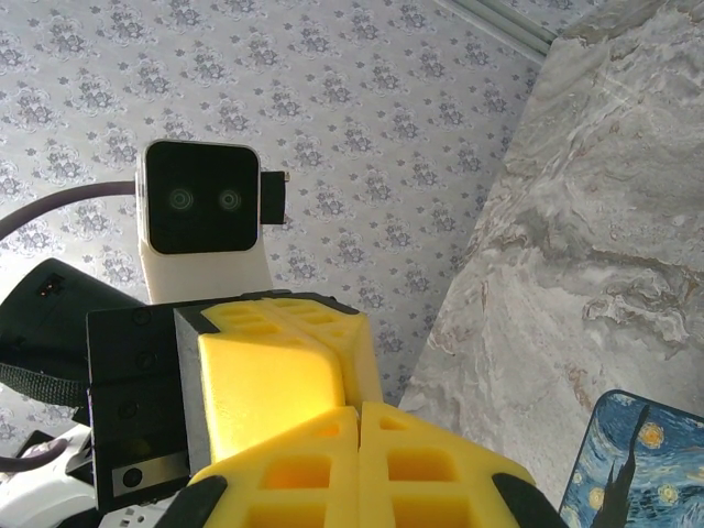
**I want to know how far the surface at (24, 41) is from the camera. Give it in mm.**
Estimated at 612 millimetres.

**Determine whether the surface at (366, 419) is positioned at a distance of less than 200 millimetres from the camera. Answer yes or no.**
yes

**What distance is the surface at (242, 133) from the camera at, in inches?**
Roughly 26.5 inches from the viewpoint.

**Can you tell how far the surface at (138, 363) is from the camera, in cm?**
That's 14.1 centimetres.

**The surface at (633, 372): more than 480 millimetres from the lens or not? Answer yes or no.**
no

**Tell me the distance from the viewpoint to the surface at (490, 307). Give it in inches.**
Close to 21.8 inches.

